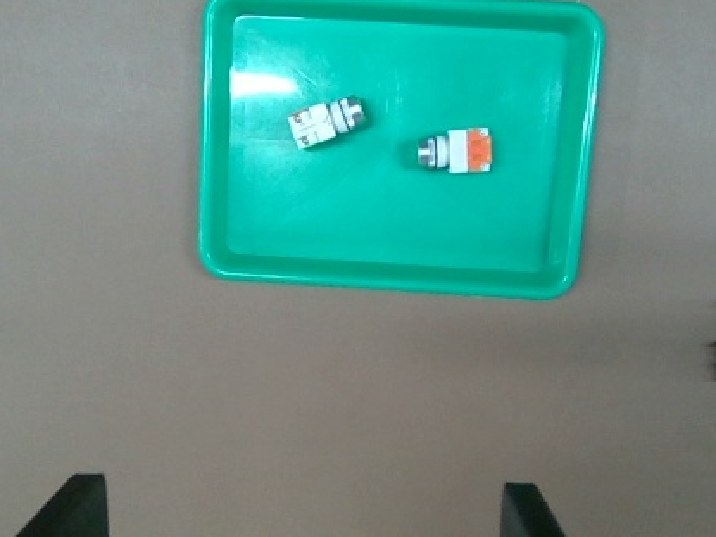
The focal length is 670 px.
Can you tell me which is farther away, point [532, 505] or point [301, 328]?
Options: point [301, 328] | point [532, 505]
point [301, 328]
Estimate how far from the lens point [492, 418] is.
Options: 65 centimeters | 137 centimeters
65 centimeters
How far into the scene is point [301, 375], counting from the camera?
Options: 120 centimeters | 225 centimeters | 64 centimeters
64 centimeters
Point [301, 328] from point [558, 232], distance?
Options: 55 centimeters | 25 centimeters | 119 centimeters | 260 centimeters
25 centimeters
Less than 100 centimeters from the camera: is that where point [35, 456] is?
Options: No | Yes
Yes
